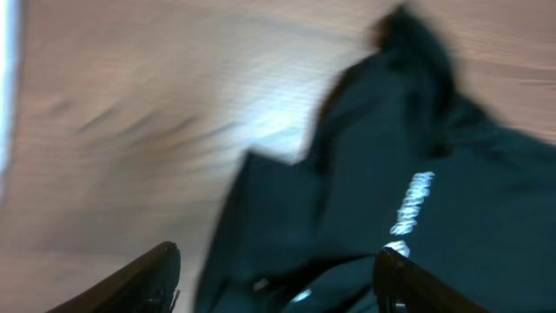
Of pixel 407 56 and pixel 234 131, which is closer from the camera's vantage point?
pixel 234 131

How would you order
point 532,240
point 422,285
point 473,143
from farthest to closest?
1. point 532,240
2. point 473,143
3. point 422,285

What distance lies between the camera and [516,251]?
310 mm

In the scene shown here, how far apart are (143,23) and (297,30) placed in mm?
123

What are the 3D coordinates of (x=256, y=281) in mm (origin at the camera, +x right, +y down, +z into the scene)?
(-20, 107, 243)

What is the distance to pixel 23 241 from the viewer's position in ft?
0.69

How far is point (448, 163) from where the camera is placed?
0.28 m

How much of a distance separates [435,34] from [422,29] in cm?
1.5

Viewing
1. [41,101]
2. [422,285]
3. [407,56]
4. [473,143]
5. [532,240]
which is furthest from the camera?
[532,240]

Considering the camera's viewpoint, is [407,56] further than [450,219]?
No

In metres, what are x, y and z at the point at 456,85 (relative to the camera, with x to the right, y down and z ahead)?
(0.175, -0.071, 0.277)

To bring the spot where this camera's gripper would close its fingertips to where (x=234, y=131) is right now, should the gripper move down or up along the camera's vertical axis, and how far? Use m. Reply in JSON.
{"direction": "up", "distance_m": 0.055}

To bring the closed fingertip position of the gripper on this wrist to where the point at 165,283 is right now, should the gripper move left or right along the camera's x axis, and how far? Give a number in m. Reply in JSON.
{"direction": "left", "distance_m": 0.033}

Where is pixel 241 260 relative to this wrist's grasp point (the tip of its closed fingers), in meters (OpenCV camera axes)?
(-0.032, 0.054, 0.146)

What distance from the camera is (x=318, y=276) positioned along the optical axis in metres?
0.24

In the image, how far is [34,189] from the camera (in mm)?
210

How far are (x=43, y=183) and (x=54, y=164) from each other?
1.6 centimetres

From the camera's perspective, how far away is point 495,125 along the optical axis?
289 mm

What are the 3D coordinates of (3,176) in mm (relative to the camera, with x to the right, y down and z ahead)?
(-202, 14, 205)

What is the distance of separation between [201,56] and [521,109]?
33.0 cm

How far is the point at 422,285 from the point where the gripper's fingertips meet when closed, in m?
0.04

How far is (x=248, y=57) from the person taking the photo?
235mm

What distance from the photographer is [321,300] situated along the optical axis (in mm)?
254

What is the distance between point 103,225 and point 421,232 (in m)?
0.29

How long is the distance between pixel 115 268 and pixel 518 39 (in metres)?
0.44

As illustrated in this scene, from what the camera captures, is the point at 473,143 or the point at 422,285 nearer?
the point at 422,285

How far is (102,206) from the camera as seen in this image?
220mm
